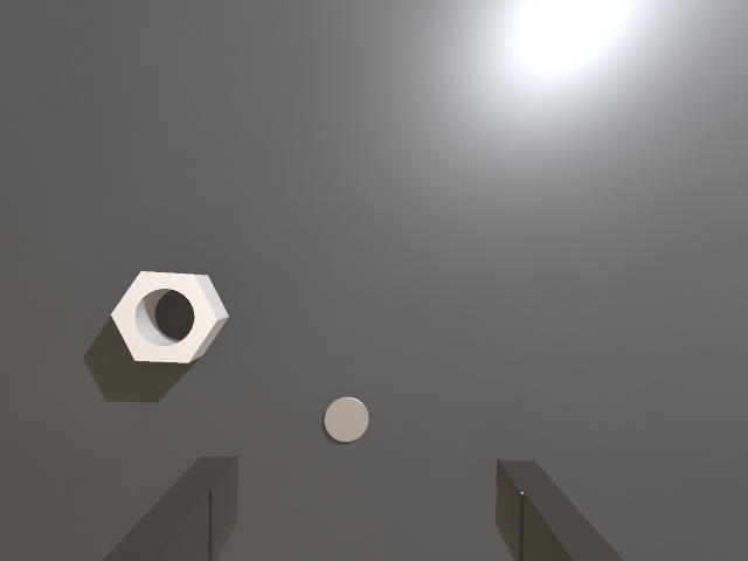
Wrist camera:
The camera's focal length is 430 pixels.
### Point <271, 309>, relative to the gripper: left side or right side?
Compared with the jaws, point <271, 309> is off to the left.

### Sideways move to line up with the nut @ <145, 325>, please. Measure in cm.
The arm's lateral step to align the jaws with the nut @ <145, 325> is 10.0 cm left.

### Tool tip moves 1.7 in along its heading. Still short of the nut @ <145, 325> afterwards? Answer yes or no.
Yes

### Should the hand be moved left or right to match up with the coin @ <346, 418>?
For alignment with the coin @ <346, 418>, the direction of travel is left.

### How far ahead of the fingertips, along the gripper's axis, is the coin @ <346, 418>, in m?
For the fingertips to be even with the coin @ <346, 418>, the arm must advance 0.083 m.

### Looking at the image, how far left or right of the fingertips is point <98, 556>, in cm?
Relative to the jaws, the side-to-side position of point <98, 556> is 12.6 cm left.

